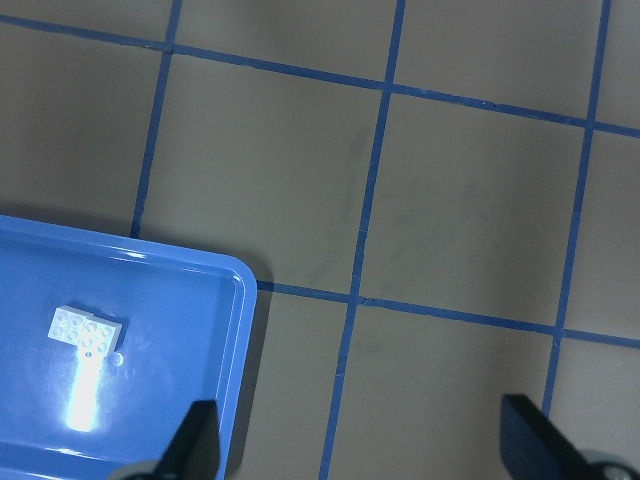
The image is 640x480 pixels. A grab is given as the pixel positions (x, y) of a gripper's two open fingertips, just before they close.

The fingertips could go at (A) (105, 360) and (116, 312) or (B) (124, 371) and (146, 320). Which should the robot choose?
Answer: A

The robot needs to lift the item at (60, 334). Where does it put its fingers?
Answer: [[79, 353], [97, 304]]

